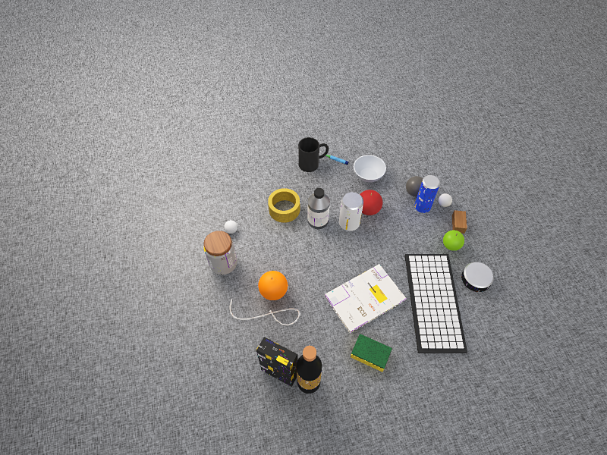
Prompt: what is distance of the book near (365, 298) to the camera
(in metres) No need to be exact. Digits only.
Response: 1.4

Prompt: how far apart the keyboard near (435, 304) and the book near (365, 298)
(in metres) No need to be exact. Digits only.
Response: 0.2

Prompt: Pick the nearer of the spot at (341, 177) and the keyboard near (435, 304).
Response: keyboard near (435, 304)

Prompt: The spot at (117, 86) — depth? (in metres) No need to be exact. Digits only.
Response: 1.9

